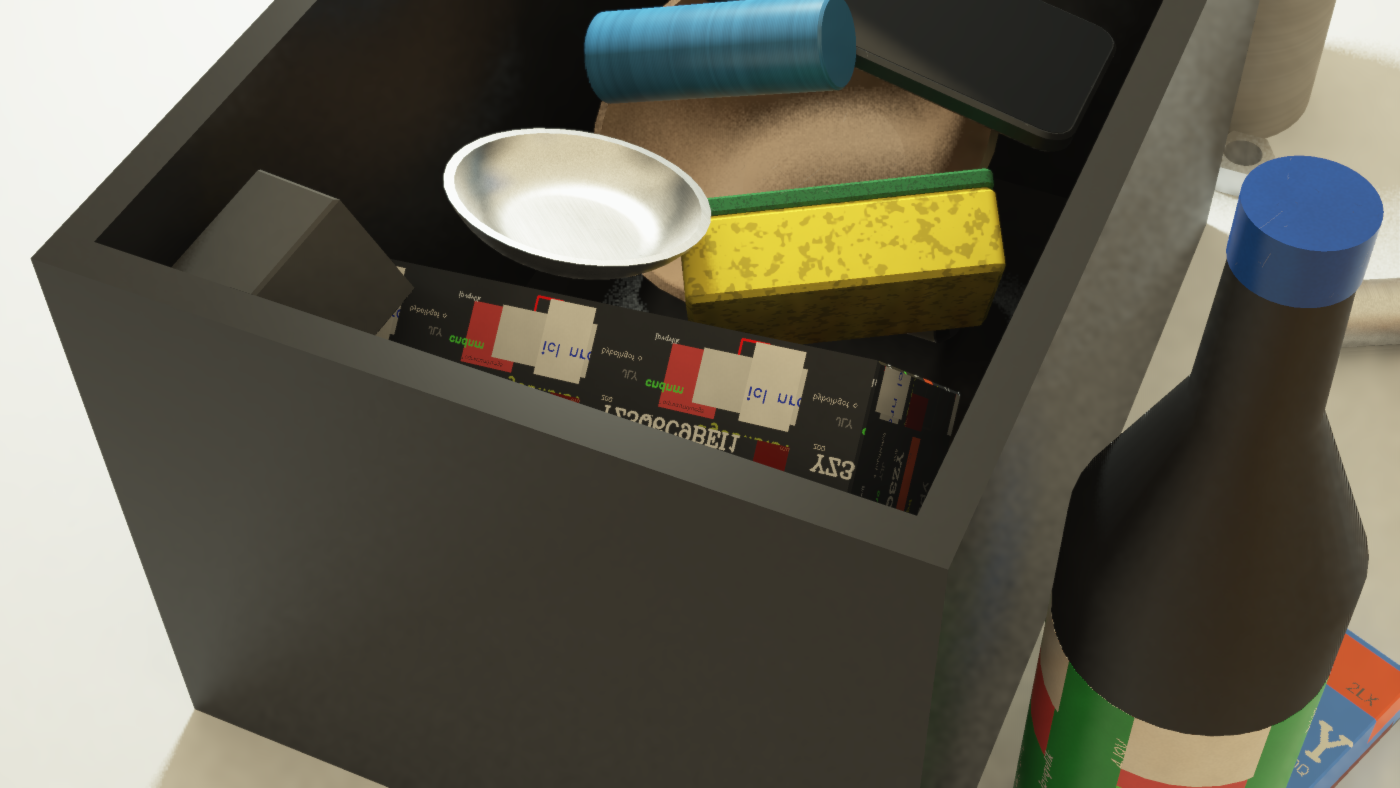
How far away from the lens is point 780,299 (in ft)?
2.118

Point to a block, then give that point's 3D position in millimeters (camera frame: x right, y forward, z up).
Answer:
[299, 255], at (-111, 560, 38)

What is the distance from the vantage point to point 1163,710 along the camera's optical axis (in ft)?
1.693

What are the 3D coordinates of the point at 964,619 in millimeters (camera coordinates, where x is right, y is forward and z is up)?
(68, 523, -58)

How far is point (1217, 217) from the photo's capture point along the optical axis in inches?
34.06

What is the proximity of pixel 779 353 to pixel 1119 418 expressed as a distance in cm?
24.5

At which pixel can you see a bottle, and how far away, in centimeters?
(1217, 525), 48.0 centimeters

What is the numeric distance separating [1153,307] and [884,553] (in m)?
0.311

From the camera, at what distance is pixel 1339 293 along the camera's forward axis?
434 millimetres

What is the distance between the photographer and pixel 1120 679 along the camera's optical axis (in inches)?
20.37

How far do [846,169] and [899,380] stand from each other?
0.238 metres

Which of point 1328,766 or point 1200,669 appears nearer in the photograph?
point 1200,669

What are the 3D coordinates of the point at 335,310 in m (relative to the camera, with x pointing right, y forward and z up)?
(-0.103, 0.574, 0.024)

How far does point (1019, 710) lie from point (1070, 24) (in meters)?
0.246

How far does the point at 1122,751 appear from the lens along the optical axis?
53.7 centimetres

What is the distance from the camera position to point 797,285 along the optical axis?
2.095 ft

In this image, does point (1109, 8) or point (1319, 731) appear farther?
point (1109, 8)

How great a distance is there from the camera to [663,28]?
0.689 metres

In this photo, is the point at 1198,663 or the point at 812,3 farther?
the point at 812,3
